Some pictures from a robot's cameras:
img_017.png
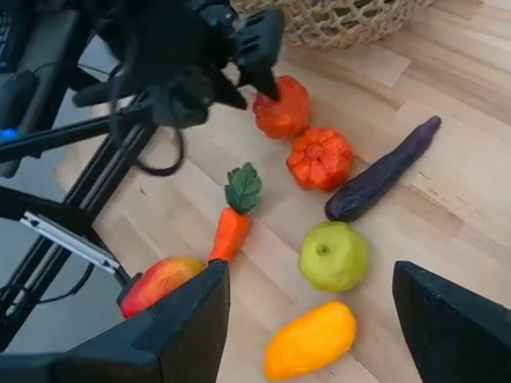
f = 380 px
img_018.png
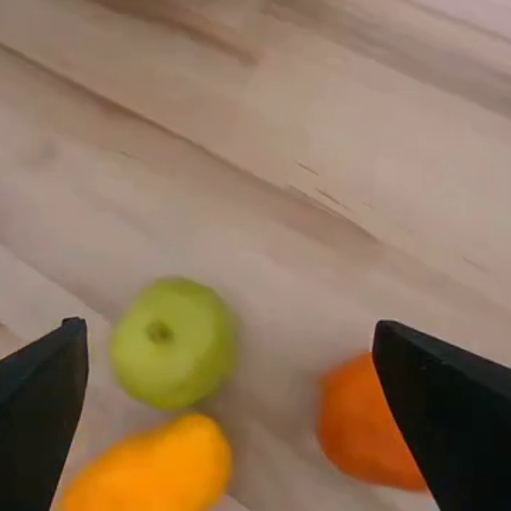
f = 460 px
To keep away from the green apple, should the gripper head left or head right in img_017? Left.
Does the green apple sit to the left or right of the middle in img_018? Left.
